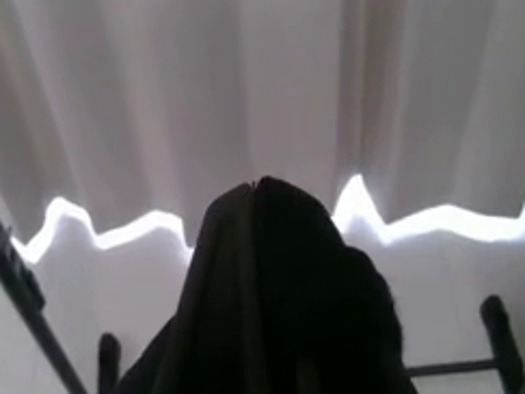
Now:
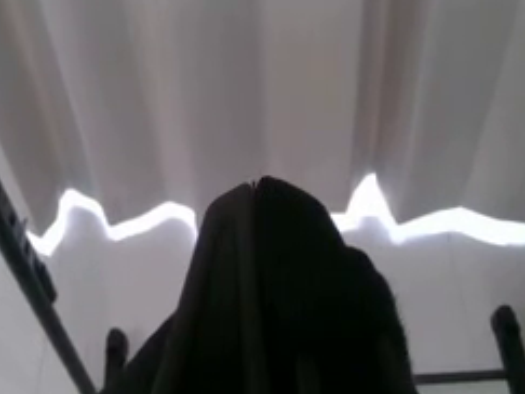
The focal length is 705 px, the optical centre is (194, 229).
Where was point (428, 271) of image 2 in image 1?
[418, 270]
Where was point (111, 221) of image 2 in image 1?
[98, 229]
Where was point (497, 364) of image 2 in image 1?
[488, 354]
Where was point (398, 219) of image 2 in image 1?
[386, 219]
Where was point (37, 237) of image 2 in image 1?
[23, 244]
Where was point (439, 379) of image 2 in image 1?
[432, 371]
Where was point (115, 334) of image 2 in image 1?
[107, 339]
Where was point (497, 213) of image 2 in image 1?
[485, 209]
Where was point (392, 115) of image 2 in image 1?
[374, 111]
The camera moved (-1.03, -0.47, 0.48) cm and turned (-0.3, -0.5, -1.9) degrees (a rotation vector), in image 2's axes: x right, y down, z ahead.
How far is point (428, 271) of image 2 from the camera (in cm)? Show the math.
In image 1: (418, 270)
Lens distortion: small
With the camera's turn undone = (418, 270) rotated by (0.3, 0.5, 1.9) degrees = (423, 274)
Parallax in x = 423 - 428 = -5 px, too small to triangulate
Depth ≈ 137.3 cm
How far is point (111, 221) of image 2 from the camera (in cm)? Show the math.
In image 1: (98, 229)
Lens distortion: small
With the camera's turn undone = (98, 229) rotated by (0.3, 0.5, 1.9) degrees = (104, 222)
Parallax in x = 104 - 111 = -7 px, too small to triangulate
Depth ≈ 146.2 cm
